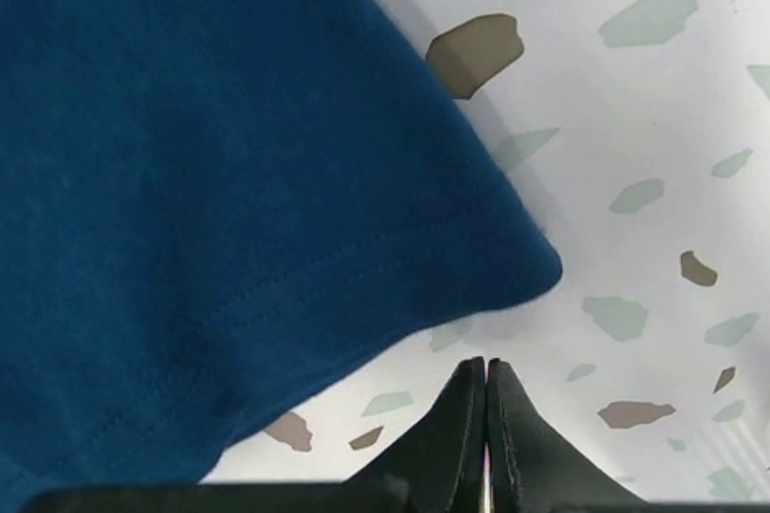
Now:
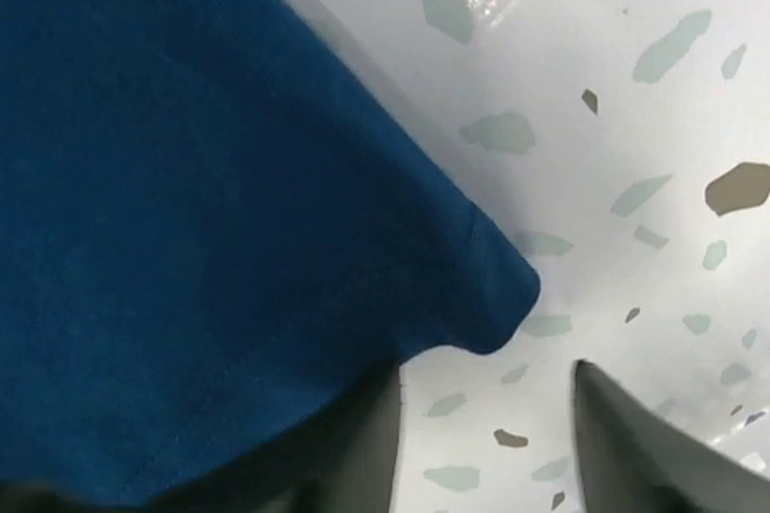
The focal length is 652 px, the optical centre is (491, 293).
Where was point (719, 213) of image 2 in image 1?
out of view
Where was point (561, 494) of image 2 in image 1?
[731, 370]
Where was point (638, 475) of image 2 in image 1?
on the gripper
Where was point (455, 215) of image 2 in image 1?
moved
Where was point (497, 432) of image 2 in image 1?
[685, 255]
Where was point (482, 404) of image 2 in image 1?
[680, 205]
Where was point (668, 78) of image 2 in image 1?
out of view
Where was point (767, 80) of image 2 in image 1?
out of view
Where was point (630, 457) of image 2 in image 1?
on the gripper
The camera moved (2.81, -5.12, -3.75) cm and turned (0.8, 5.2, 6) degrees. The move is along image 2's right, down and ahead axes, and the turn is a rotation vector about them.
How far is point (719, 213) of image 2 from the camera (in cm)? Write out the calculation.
Match in image 1: out of view, so can't triangulate
Depth ≈ 15.7 cm
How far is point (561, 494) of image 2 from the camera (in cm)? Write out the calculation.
Match in image 1: (731, 370)
Lens distortion: small
Without the rotation = (731, 370) rotated by (-0.8, -5.2, -6) degrees = (673, 355)
Parallax in y = 355 - 494 = -139 px
Pixels from centre = 355 - 293 = 62 px
Depth = (focal length · move down - pixels from centre · move ahead) / parallax = (652 · (-5.12) - 62 · (-3.75)) / (-139) = (-3338.24 - (-232.5)) / (-139) = -3105.74 / (-139) = 22.3 cm
